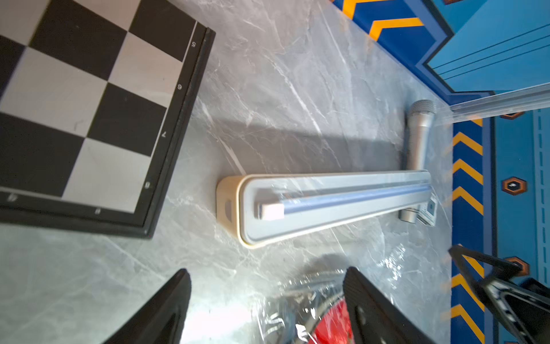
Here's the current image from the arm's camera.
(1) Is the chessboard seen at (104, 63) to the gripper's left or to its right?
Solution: left
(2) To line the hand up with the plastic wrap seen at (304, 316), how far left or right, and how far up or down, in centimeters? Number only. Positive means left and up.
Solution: [-4.3, -16.3]
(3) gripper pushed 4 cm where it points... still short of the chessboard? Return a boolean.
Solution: True
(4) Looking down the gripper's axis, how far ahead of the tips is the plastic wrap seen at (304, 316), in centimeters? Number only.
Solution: 6.9
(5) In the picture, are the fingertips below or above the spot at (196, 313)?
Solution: Above
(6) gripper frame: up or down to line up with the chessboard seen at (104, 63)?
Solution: up
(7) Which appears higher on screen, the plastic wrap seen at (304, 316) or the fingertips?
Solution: The fingertips
